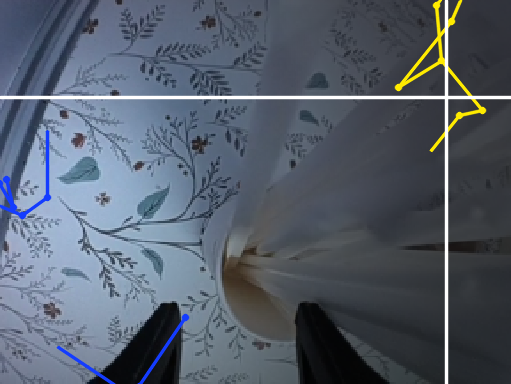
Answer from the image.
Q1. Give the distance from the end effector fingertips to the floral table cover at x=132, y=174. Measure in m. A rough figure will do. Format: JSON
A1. {"value_m": 0.16}

